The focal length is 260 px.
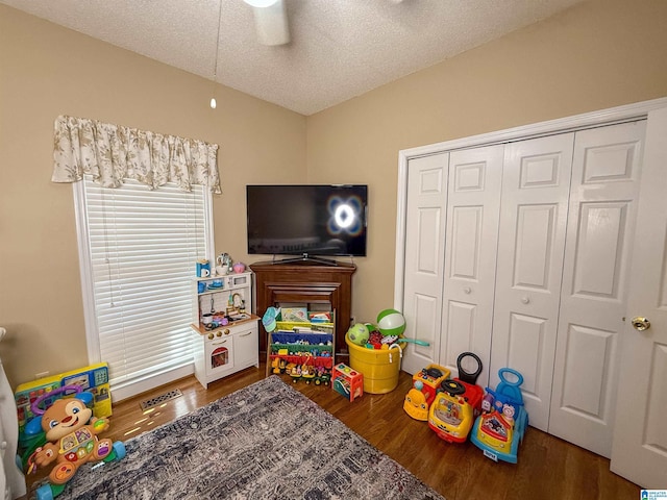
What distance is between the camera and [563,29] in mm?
1571

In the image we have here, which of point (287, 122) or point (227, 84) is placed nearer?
point (227, 84)

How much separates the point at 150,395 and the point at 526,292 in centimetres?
305

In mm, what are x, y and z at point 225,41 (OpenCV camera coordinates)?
(-761, -1475, 1837)

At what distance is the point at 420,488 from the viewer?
1.42 meters

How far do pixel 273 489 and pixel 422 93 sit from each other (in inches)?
115

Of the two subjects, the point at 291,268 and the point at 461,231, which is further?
the point at 291,268

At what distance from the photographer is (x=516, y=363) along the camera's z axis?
189 cm

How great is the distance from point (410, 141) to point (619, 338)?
1942 millimetres

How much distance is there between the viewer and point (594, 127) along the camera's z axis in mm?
1540

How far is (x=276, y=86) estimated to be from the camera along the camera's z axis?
2.46 m

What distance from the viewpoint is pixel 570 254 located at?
5.42ft

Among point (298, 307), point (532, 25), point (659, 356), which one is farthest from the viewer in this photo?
point (298, 307)

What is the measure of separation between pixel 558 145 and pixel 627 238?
2.19ft

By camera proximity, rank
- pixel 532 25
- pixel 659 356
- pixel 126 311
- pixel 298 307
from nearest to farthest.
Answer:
pixel 659 356
pixel 532 25
pixel 126 311
pixel 298 307

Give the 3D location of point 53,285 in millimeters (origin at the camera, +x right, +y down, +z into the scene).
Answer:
(-1905, 245, 1771)

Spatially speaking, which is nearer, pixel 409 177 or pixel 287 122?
pixel 409 177

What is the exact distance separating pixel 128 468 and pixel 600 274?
9.93ft

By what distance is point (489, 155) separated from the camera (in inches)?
75.5

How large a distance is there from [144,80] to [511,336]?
341cm

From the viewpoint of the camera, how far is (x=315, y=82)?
2.38 m

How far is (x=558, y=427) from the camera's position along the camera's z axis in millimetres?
1758

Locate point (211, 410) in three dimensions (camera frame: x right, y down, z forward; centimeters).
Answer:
(-94, 124, 200)
